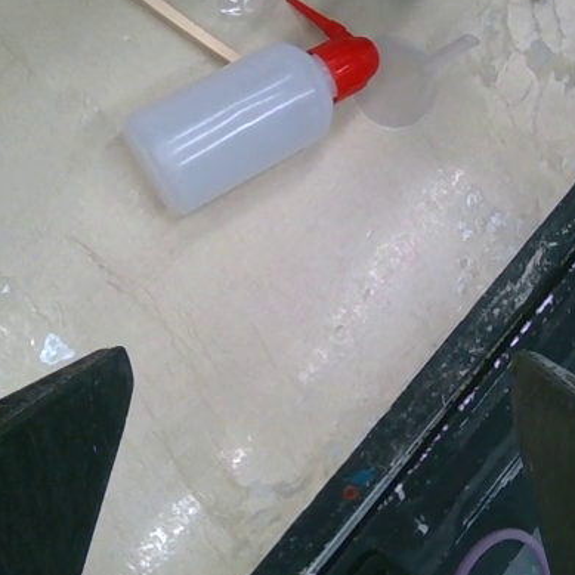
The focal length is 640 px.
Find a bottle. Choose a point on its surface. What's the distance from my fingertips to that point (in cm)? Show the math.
Where the fingertips would meet: pixel (318, 363), depth ≈ 14.8 cm
Bottle: pixel (252, 113), depth ≈ 33.4 cm
Ahead = object depth - fingertip depth = 33.4 - 14.8 = 18.6 cm
Right of the fingertips ≈ -4.4 cm
Down from the fingertips ≈ -10.0 cm
Total distance = √(ahead² + right² + down²) = √(18.6² + (-4.4)² + (-10.0)²) = 21.6 cm
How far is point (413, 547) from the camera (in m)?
0.427
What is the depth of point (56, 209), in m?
0.349
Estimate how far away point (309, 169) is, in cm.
40.0
